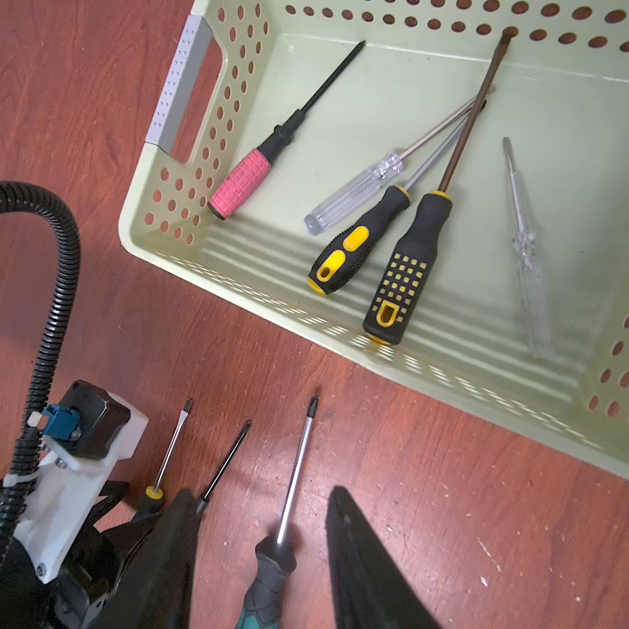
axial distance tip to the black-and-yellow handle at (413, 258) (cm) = 15
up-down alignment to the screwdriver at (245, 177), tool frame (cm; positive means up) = 5
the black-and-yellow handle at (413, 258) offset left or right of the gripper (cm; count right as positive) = 9
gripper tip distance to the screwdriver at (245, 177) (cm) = 23
